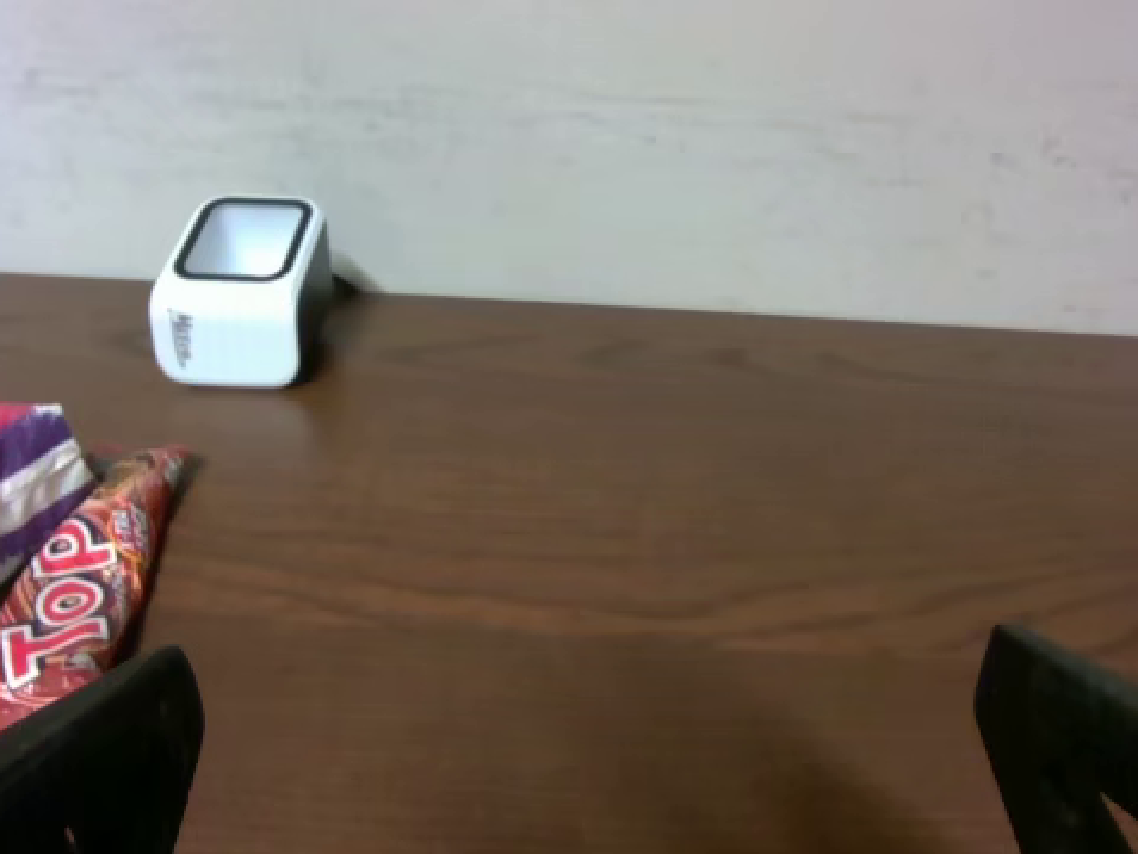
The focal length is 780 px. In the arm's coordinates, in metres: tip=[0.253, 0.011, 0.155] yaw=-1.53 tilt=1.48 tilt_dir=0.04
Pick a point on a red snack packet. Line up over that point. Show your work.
Red snack packet: pixel (72, 604)
Spot straight below the gripper: below the picture
Gap right in the picture ~ -0.189 m
Gap up in the picture ~ 0.156 m
Picture right, in the arm's axes = (cos(yaw), sin(yaw)) = (cos(-1.53), sin(-1.53)) = (0.041, -0.999)
Picture up, in the arm's axes = (-sin(yaw), cos(yaw)) = (0.999, 0.041)
Move = gap right * picture right + gap up * picture up = -0.189 * (0.041, -0.999) + 0.156 * (0.999, 0.041) = (0.148, 0.195) m
New position = tip + move = (0.253, 0.011) + (0.148, 0.195) = (0.401, 0.206) m
Distance to move = sqrt(0.148**2 + 0.195**2) = 0.245 m
Already lined up (within 0.02 m)? 0.245 >= 0.02, so no
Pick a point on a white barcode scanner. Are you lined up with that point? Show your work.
White barcode scanner: pixel (242, 285)
Spot straight below the gripper: below the picture
Gap right in the picture ~ -0.196 m
Gap up in the picture ~ 0.372 m
Picture right, in the arm's axes = (cos(yaw), sin(yaw)) = (cos(-1.53), sin(-1.53)) = (0.041, -0.999)
Picture up, in the arm's axes = (-sin(yaw), cos(yaw)) = (0.999, 0.041)
Move = gap right * picture right + gap up * picture up = -0.196 * (0.041, -0.999) + 0.372 * (0.999, 0.041) = (0.364, 0.211) m
New position = tip + move = (0.253, 0.011) + (0.364, 0.211) = (0.617, 0.222) m
Distance to move = sqrt(0.364**2 + 0.211**2) = 0.421 m
Lined up (within 0.02 m)? 0.421 >= 0.02, so no
